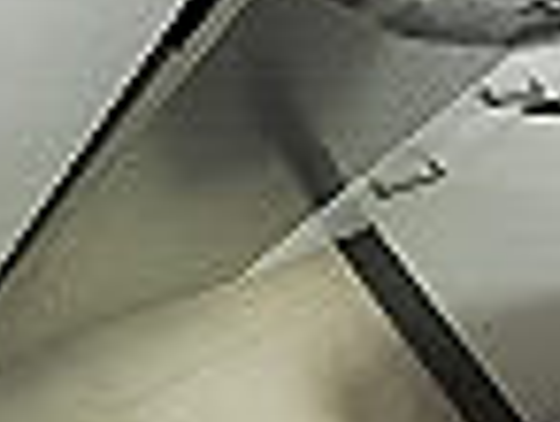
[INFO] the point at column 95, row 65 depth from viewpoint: 0.40m
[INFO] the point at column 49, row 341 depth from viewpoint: 0.90m
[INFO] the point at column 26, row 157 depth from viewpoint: 0.45m
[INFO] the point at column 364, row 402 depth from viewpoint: 1.44m
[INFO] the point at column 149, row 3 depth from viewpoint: 0.38m
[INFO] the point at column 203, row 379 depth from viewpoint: 1.21m
